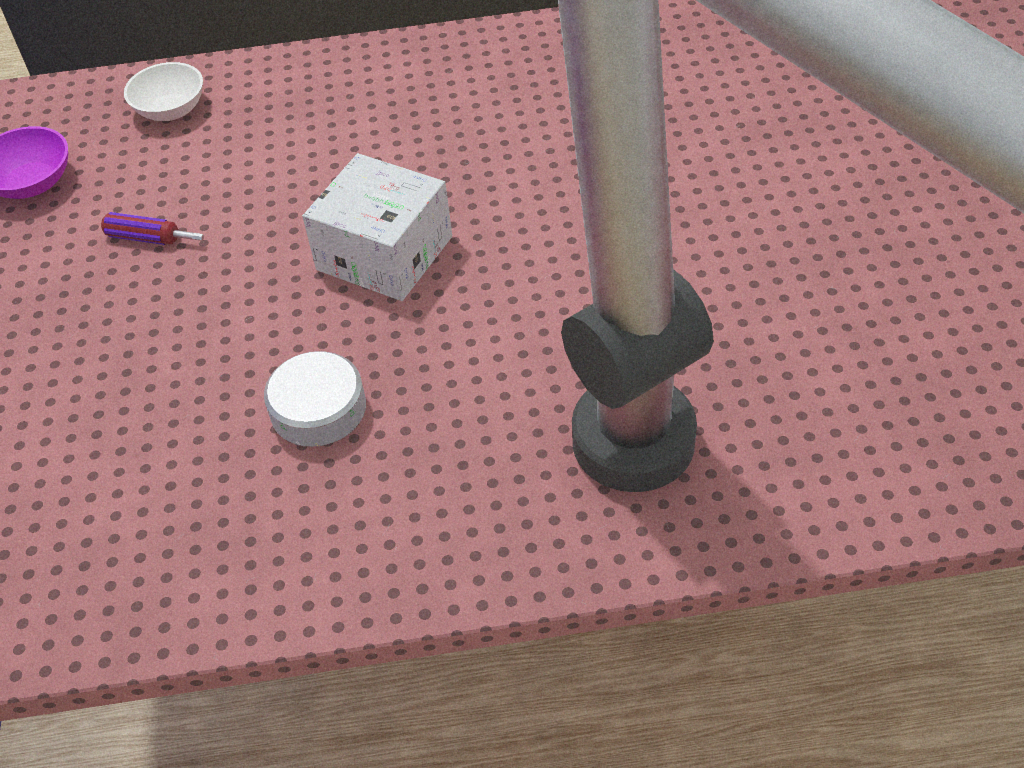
### how far away is the screwdriver located at (144,229) from the camera in this shot
Options: 123 centimetres | 341 centimetres | 205 centimetres
123 centimetres

### camera to the point at (654,363) distance pls
Options: 43 centimetres | 196 centimetres | 92 centimetres | 419 centimetres
92 centimetres

### Which sits further from the lens, the can located at (315,399) or the bowl located at (164,91)?
Options: the can | the bowl
the bowl

### Would the point at (413,226) be farther from the viewpoint than the point at (950,732)?
Options: No | Yes
No

### Of the two, the point at (555,153) and the point at (639,59), which one is farther back?
Options: the point at (639,59) | the point at (555,153)
the point at (555,153)

### From this vantage point, how far off is the box located at (379,226)?
Options: 382 centimetres | 114 centimetres | 208 centimetres | 700 centimetres
114 centimetres

### From this vantage point, how far off is the point at (719,25)?
Options: 65 centimetres | 686 centimetres | 312 centimetres | 142 centimetres
142 centimetres

